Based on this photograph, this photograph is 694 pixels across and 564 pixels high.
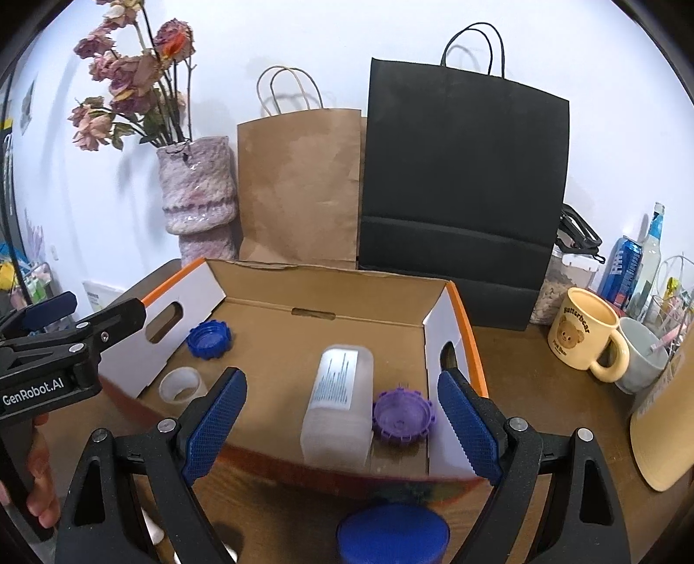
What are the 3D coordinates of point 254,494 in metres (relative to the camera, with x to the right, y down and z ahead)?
(-0.067, 0.153, 0.140)

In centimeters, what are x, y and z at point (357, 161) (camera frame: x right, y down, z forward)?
(1.5, -16.0, 32.9)

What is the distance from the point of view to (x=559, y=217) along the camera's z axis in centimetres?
24.5

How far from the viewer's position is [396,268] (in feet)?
1.075

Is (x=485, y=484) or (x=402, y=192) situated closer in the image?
(x=485, y=484)

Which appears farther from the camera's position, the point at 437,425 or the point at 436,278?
the point at 436,278

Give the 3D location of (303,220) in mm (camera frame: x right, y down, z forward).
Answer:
(-61, -87, 364)

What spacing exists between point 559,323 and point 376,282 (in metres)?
0.257

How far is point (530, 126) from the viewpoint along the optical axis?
213mm

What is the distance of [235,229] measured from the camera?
449 mm

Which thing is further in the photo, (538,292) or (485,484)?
(538,292)

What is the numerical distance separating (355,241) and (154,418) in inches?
12.23

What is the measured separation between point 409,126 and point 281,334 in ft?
0.921

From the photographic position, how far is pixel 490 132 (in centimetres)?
23.3

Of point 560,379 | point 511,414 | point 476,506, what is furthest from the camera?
point 560,379

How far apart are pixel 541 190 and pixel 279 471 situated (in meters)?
0.367

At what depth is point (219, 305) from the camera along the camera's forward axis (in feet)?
1.145

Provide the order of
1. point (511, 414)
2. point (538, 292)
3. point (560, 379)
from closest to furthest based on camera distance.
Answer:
1. point (511, 414)
2. point (560, 379)
3. point (538, 292)

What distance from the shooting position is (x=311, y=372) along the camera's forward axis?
256mm

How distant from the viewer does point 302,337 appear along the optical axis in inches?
11.92

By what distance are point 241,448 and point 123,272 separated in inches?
32.46

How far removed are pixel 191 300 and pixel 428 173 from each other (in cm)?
32.1

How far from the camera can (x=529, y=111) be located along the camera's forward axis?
0.673 ft
